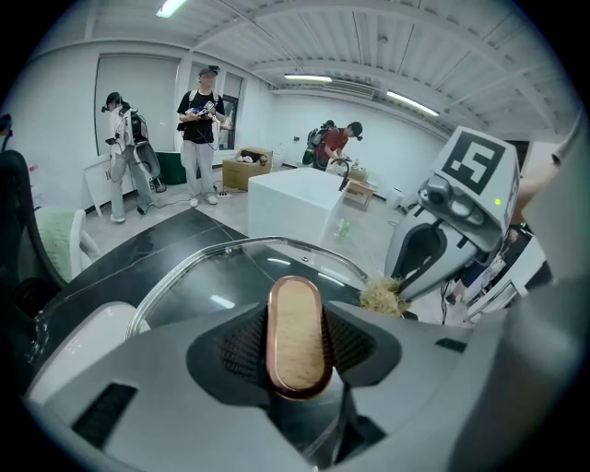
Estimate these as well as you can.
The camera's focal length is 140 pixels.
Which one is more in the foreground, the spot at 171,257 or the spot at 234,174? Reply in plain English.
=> When the spot at 171,257 and the spot at 234,174 are compared by distance to the camera, the closer is the spot at 171,257.
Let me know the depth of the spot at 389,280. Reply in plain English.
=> The distance between the camera and the spot at 389,280 comes out to 0.4 ft.
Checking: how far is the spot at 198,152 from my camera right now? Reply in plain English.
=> The depth of the spot at 198,152 is 4.6 ft.
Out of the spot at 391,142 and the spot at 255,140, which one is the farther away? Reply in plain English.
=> Comparing the spot at 391,142 with the spot at 255,140, the object at greater depth is the spot at 255,140.
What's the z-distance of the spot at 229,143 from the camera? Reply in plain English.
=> The camera is separated from the spot at 229,143 by 11.6 ft.
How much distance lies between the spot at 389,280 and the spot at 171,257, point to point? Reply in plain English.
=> The direct distance between the spot at 389,280 and the spot at 171,257 works out to 0.9 ft.
